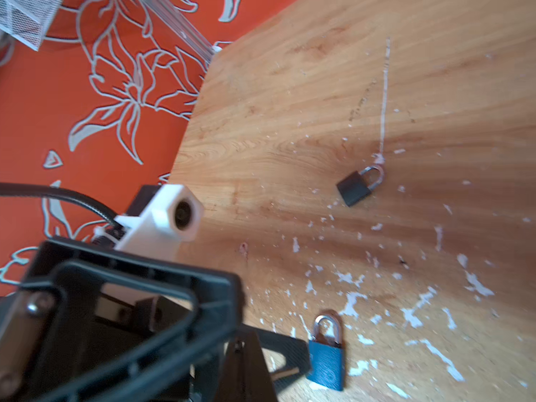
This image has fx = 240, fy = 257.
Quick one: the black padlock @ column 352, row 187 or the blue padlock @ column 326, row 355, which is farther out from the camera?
That's the black padlock.
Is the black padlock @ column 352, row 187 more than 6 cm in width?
Nope
